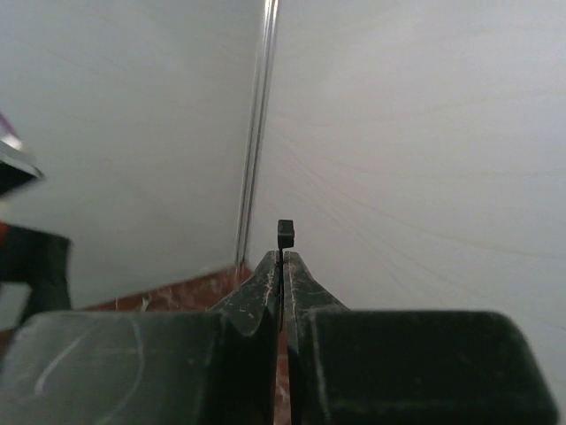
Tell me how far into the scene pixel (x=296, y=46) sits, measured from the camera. Close to 78.7 cm.
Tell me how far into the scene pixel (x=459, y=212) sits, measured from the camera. Close to 56.8 cm.
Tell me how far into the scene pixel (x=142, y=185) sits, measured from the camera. Close to 82.1 cm.
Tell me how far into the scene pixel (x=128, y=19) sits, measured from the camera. Close to 67.7 cm.
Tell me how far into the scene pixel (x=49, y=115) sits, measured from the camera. Close to 65.1 cm.
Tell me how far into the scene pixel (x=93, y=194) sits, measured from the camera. Close to 75.5 cm.
